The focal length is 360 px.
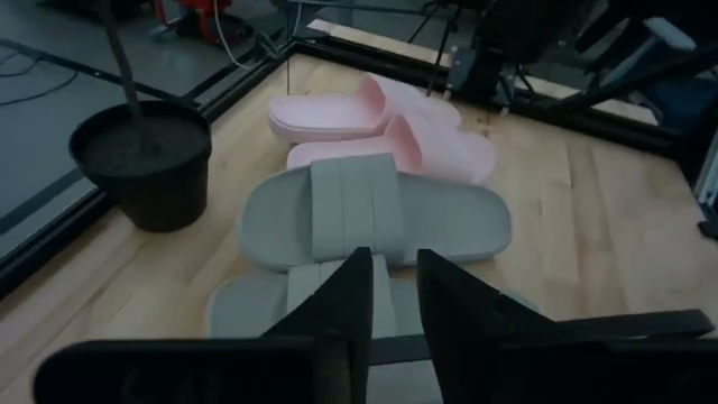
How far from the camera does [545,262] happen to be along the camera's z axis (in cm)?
45.1

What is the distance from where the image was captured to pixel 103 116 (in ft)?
1.21

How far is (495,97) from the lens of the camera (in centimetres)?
68.5

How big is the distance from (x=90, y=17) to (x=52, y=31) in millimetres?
335

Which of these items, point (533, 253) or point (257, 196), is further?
point (533, 253)

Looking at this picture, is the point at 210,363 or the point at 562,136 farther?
the point at 562,136

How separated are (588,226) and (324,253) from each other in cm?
41.2

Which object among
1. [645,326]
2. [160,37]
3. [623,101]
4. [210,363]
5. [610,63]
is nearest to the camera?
[210,363]

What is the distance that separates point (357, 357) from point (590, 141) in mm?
753

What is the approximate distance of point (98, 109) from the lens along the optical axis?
2.06 m

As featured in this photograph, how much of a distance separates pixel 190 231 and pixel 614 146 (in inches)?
28.57

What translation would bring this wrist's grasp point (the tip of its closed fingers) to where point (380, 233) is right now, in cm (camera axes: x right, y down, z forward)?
(0.5, 0.4, 18.2)

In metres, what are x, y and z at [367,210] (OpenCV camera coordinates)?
(0.005, 0.004, 0.299)

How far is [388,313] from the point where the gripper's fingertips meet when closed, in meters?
0.15

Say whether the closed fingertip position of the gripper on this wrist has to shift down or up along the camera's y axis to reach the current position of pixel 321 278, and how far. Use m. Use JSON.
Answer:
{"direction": "down", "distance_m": 0.035}

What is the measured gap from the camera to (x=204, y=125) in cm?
38.8

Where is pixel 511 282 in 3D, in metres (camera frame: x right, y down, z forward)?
(0.174, 0.089, 0.421)

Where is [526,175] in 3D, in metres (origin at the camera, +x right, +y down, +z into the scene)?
(0.259, -0.047, 0.567)

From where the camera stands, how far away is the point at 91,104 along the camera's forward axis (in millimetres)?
2075

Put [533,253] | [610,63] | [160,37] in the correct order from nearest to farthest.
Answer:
[533,253] < [610,63] < [160,37]

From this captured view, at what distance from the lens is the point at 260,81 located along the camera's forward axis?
64.9cm

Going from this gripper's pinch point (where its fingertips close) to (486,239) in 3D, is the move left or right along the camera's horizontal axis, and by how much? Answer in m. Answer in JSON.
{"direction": "right", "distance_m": 0.114}

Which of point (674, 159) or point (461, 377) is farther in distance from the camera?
point (674, 159)

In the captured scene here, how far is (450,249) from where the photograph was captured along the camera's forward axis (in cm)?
35.2

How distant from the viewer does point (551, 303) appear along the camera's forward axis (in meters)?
0.41

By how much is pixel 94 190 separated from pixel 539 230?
54.5 centimetres

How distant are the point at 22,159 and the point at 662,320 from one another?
92.99 inches
